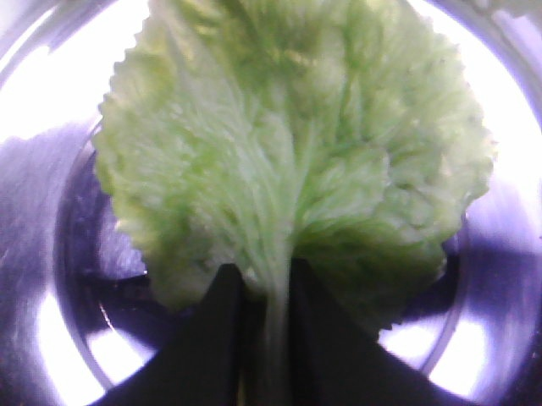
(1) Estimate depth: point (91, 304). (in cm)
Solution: Around 12.8 cm
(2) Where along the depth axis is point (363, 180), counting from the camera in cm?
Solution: Around 10.6 cm
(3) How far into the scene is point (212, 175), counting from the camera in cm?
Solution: Around 10.6 cm
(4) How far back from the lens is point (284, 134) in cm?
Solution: Around 10.3 cm
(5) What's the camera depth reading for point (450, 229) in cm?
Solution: Around 11.0 cm
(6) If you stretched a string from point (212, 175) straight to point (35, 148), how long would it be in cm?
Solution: Around 5.6 cm
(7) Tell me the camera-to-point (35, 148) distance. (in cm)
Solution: Around 12.1 cm
